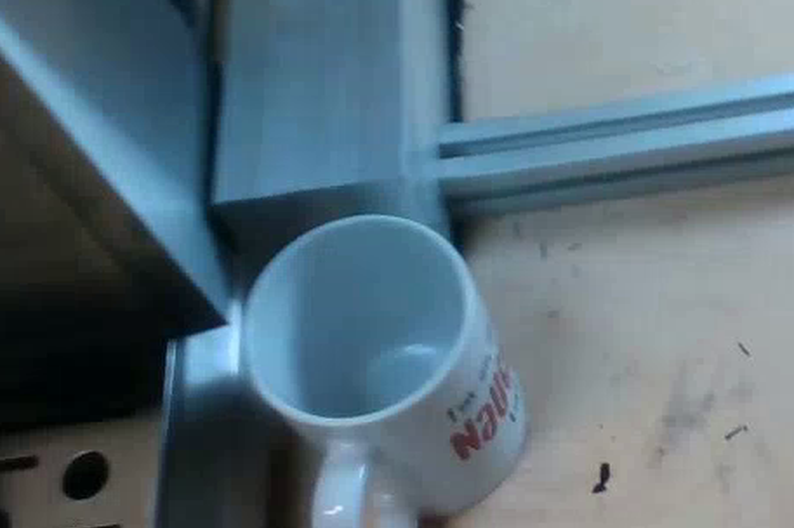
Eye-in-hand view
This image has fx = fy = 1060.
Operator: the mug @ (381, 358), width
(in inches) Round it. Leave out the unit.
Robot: 3
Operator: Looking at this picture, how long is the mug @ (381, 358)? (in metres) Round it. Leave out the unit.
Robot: 0.12
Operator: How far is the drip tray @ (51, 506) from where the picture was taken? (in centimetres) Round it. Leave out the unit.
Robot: 39
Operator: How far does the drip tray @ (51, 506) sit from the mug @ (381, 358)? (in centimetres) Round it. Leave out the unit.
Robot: 13
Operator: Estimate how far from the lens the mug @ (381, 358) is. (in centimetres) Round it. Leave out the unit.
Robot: 43
